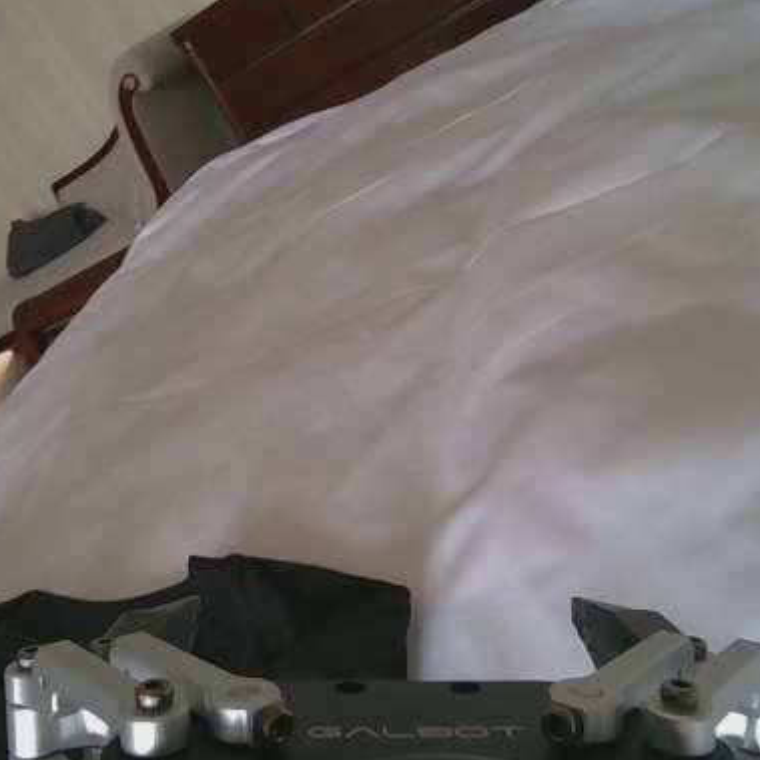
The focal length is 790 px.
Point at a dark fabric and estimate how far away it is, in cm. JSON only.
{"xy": [35, 241], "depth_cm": 352.6}
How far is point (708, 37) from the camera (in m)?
0.602
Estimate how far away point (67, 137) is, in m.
3.556
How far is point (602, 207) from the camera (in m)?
0.457
